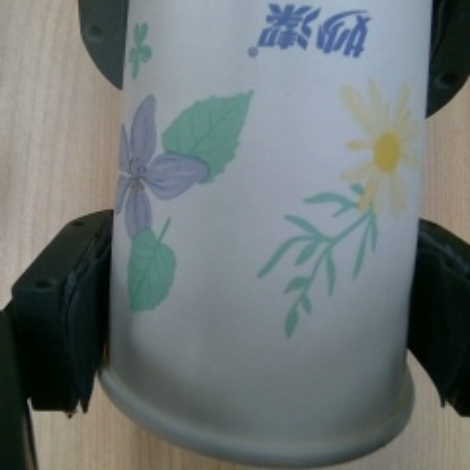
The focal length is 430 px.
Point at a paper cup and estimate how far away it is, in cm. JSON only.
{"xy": [273, 143], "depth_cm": 5.5}
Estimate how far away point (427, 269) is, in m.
0.08
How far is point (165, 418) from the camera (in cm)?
6.3
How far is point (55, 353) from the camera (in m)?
0.06
